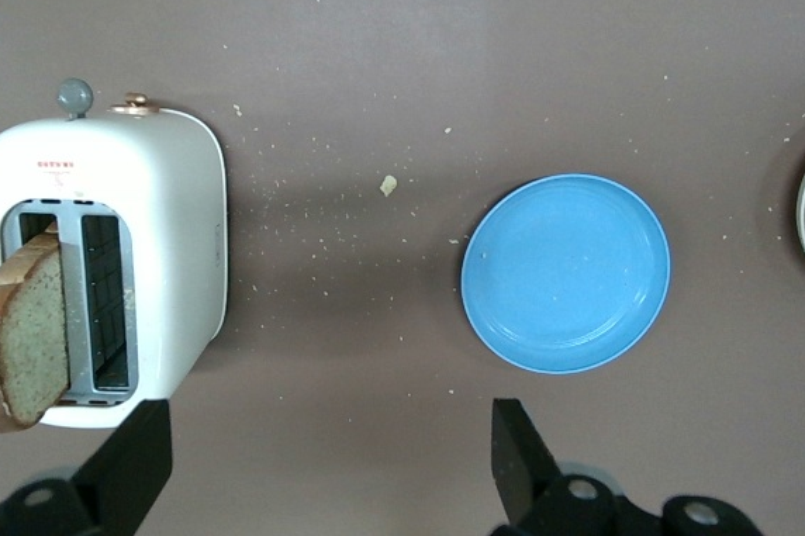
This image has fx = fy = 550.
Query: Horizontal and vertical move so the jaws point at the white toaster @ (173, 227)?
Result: 12.6 cm left, 2.7 cm up
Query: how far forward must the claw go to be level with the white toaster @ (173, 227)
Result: 22.2 cm
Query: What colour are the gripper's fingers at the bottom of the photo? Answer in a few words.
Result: Black
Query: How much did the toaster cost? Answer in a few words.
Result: Can't tell from the photo
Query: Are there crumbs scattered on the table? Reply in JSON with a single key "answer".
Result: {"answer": "yes"}
